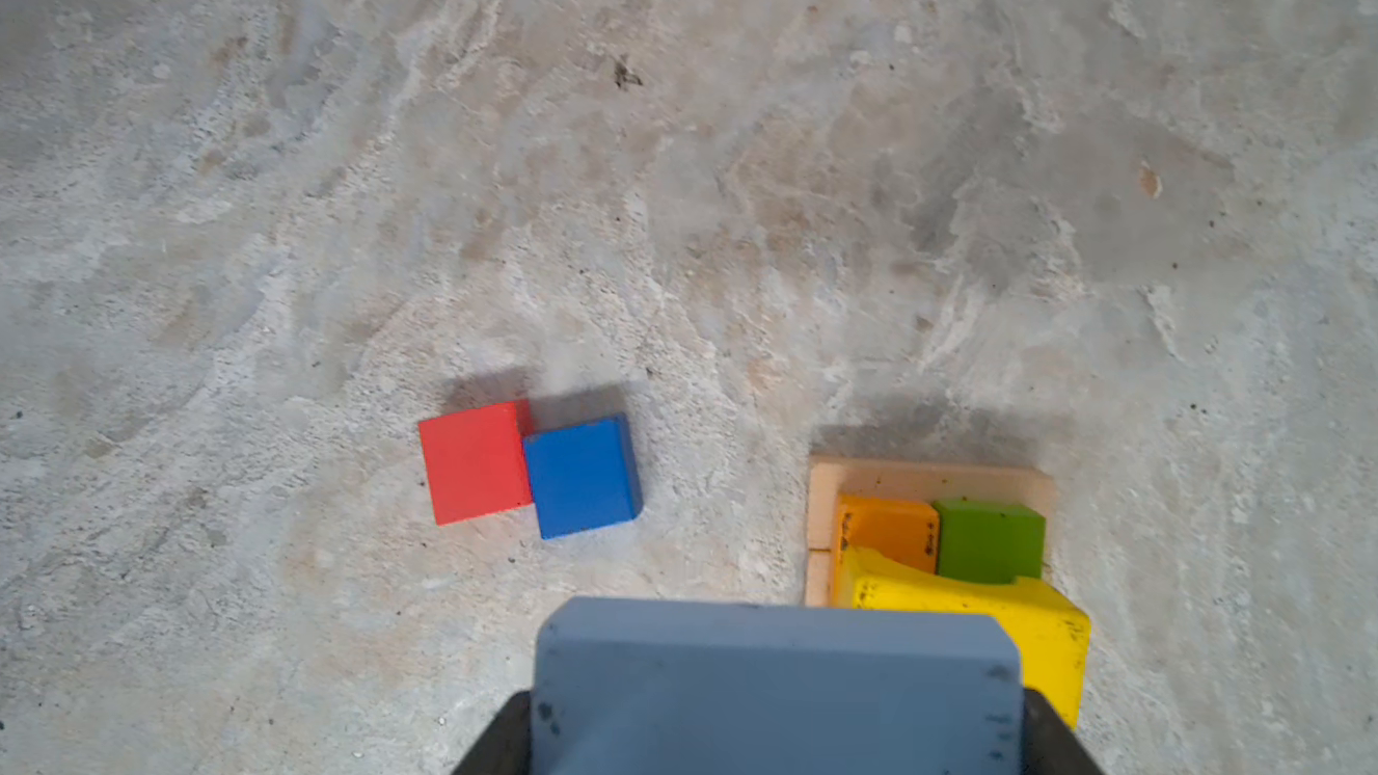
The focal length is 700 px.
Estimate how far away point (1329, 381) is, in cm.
23.2
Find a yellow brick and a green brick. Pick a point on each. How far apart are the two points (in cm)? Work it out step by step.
Yellow brick: at (1045, 624), depth ≈ 17.0 cm
Green brick: at (990, 537), depth ≈ 19.9 cm
Gap across the image ≈ 1.3 cm
Depth gap = 19.9 - 17.0 = 2.9 cm
Total distance = sqrt(gap across the image^2 + depth gap^2) = sqrt(1.3^2 + 2.9^2) = 3.2 cm
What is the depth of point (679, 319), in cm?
22.9
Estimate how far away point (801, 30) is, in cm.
23.1
